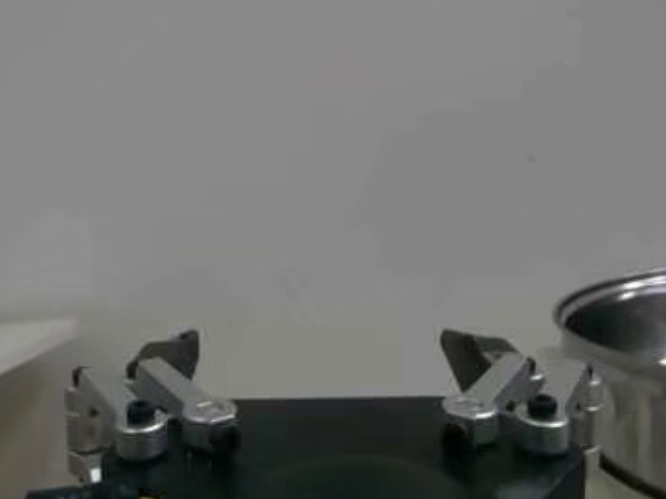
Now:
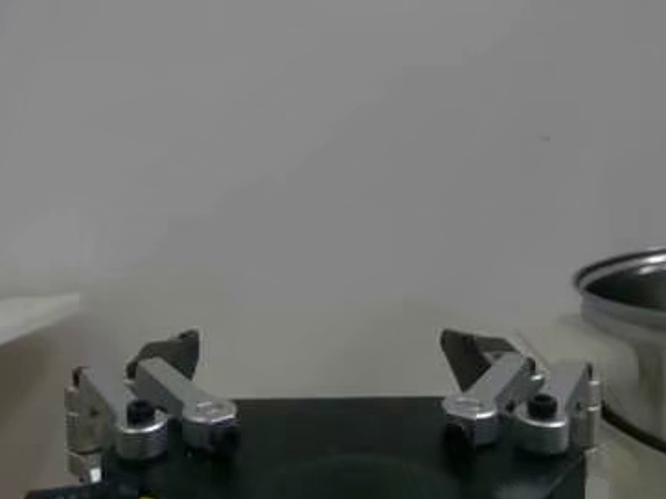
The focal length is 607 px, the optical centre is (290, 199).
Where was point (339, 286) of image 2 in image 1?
[330, 305]
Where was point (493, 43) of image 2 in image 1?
[478, 62]
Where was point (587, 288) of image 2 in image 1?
[568, 321]
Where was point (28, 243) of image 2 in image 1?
[21, 268]
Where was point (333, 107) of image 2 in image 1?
[321, 128]
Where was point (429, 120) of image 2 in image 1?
[416, 140]
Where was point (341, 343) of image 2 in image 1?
[333, 361]
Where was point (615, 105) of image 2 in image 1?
[600, 123]
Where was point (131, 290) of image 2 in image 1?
[125, 312]
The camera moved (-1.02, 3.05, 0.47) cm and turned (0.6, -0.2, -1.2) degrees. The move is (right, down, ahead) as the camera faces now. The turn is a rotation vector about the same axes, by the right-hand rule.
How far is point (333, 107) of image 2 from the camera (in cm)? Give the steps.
Match in image 1: (321, 128)
Lens distortion: small
Without the rotation = (321, 128) rotated by (-0.6, 0.2, 1.2) degrees = (324, 135)
Disparity in y = 135 - 107 = 28 px
Pixels from centre = 135 - 199 = -64 px
Depth = (focal length × move down - pixels from centre × move ahead) / disparity = (607 × 3.05 - (-64) × 0.47) / 28 = (1851.35 - (-30.08)) / 28 = 1881.43 / 28 = 67.2 cm
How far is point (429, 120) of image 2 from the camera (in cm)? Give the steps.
Match in image 1: (416, 140)
Lens distortion: small
Without the rotation = (416, 140) rotated by (-0.6, 0.2, 1.2) degrees = (419, 149)
Disparity in y = 149 - 120 = 29 px
Pixels from centre = 149 - 199 = -50 px
Depth = (focal length × move down - pixels from centre × move ahead) / disparity = (607 × 3.05 - (-50) × 0.47) / 29 = (1851.35 - (-23.5)) / 29 = 1874.85 / 29 = 64.6 cm
